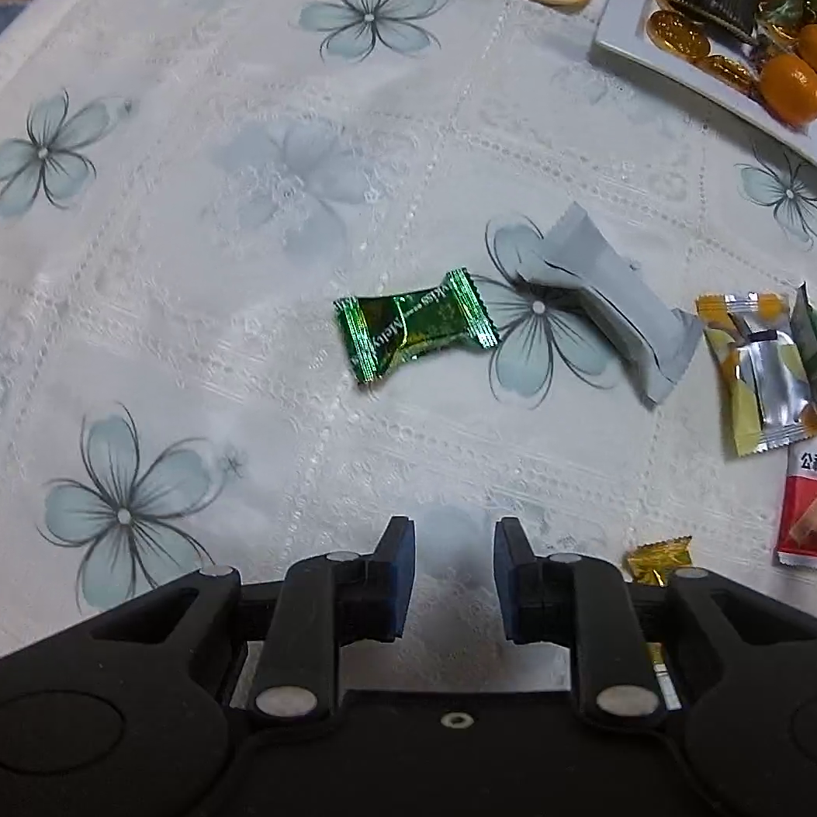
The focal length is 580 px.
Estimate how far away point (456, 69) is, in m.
0.254
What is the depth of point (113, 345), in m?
0.200
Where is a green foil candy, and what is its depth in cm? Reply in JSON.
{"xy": [386, 330], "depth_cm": 20.7}
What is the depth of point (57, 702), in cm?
5.0
